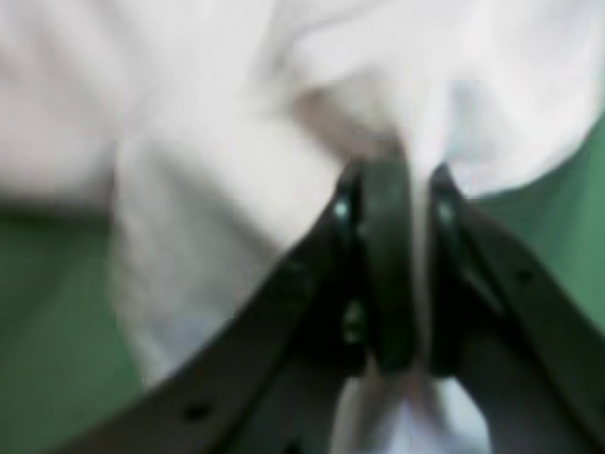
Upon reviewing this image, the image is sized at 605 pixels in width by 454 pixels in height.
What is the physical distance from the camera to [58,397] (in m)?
0.230

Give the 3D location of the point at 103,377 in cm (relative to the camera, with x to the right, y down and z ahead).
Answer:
(-7.8, 6.1, 22.8)

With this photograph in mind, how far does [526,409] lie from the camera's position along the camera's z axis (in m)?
0.066

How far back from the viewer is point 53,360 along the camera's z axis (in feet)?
0.762

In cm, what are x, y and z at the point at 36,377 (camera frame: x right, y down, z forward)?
(-10.5, 6.1, 23.3)

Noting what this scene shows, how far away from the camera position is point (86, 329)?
231 millimetres

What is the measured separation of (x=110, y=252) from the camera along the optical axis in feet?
0.774

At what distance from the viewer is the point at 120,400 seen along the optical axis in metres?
0.225

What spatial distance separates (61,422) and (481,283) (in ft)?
0.675

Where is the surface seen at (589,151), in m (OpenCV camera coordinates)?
(0.120, -0.032, 0.195)

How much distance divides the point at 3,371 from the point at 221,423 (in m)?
0.211

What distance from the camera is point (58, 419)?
23.0 cm

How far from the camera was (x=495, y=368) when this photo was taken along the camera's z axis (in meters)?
0.077

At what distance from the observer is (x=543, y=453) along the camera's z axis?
2.42 inches

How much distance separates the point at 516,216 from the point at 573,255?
29mm
